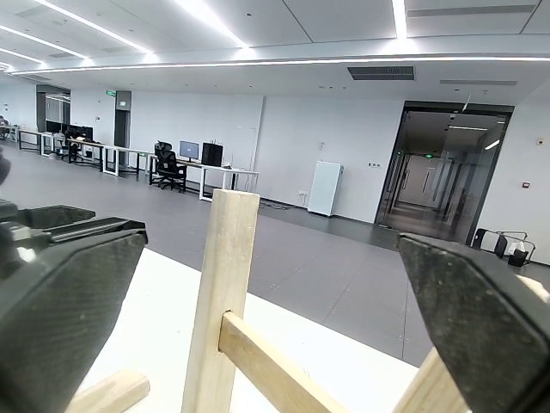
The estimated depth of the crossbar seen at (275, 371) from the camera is 6.1 inches.
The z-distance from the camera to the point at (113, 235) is 3.1 inches.
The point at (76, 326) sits 2.5 inches from the camera.
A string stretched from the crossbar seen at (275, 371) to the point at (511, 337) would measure 5.2 inches.
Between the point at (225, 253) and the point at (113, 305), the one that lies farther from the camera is the point at (225, 253).
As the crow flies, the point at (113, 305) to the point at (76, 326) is 0.6 inches.
